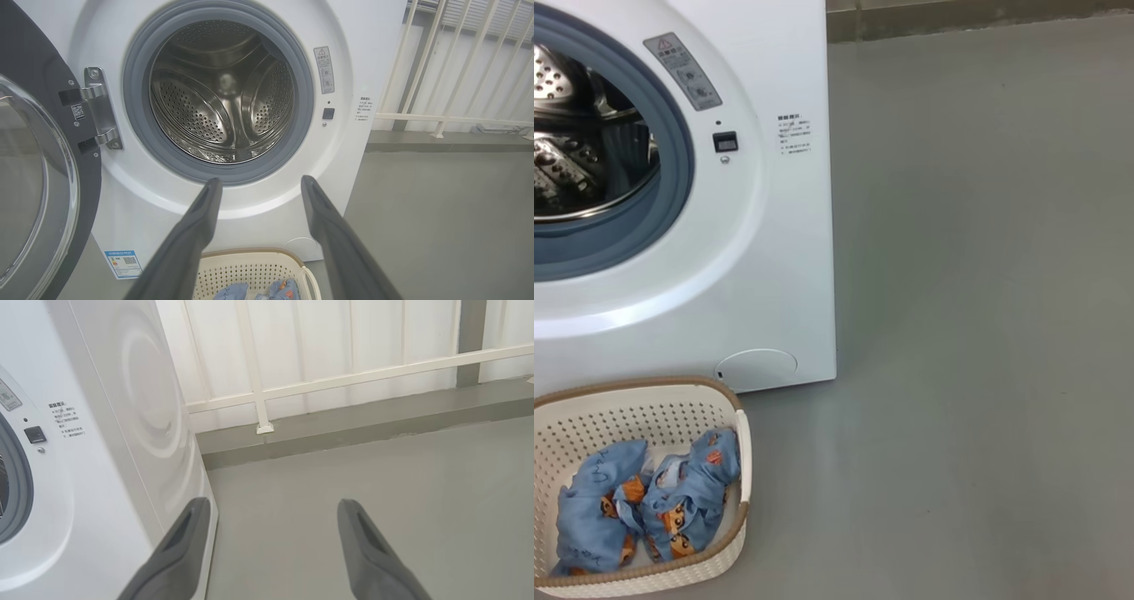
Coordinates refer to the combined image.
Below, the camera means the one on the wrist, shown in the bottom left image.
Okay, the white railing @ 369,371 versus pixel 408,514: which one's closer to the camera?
Pixel 408,514.
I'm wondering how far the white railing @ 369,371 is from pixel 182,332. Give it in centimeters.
I get 74.8 cm.
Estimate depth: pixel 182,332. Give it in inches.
It's 51.3 in away.
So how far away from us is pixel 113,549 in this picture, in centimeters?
It's about 49.1 cm away.
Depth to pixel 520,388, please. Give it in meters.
The depth is 1.314 m.
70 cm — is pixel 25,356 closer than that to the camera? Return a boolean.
True
